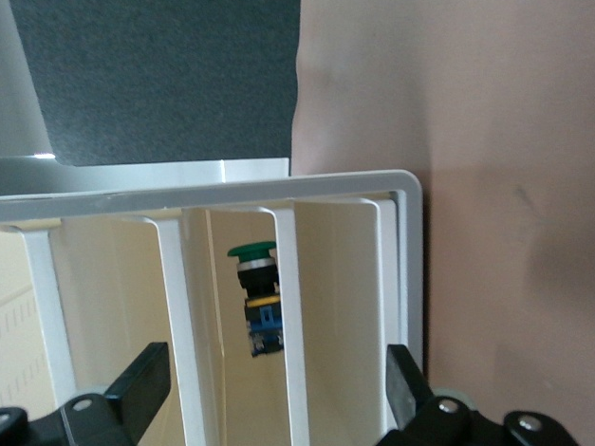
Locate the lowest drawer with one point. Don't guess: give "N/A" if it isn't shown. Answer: N/A
At which pixel can you see a green-capped button, and how far away, in inches? Don't guess: give "N/A" if it isn't shown. Answer: (257,299), 10 inches
Tell me how far into the scene the spot at pixel (199,360) sits, measured from the camera. I need it in inches. No need to be exact. Answer: approx. 9 inches
How far off is the spot at pixel (389,245) from the spot at pixel (497,242) in inches? No need to be exact. Answer: approx. 3 inches
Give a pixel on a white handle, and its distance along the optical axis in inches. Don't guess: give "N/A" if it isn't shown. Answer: N/A
